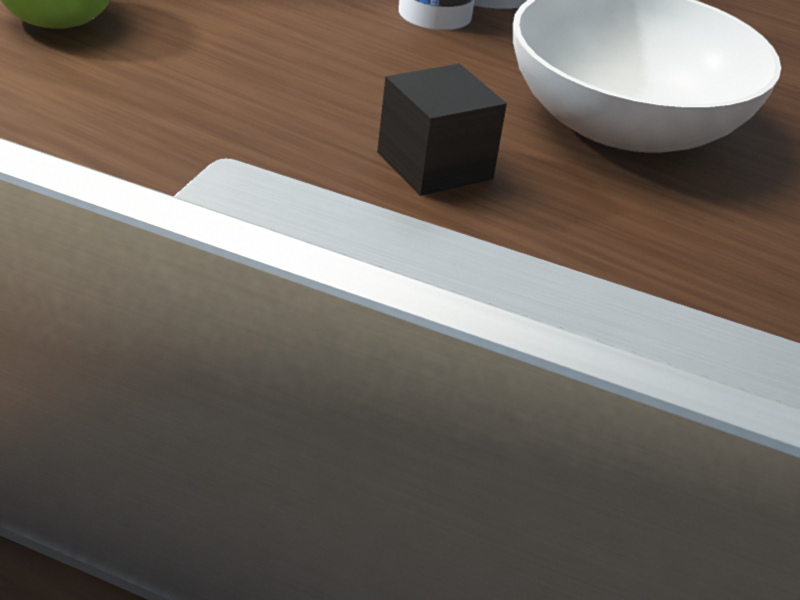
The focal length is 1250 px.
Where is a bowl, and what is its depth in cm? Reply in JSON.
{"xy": [645, 67], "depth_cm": 72.8}
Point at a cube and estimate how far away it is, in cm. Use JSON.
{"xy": [440, 128], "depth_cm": 59.4}
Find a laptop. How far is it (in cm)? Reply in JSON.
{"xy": [369, 406], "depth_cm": 22.5}
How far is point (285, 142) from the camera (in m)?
0.641
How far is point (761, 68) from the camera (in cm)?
68.1
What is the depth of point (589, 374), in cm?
18.8
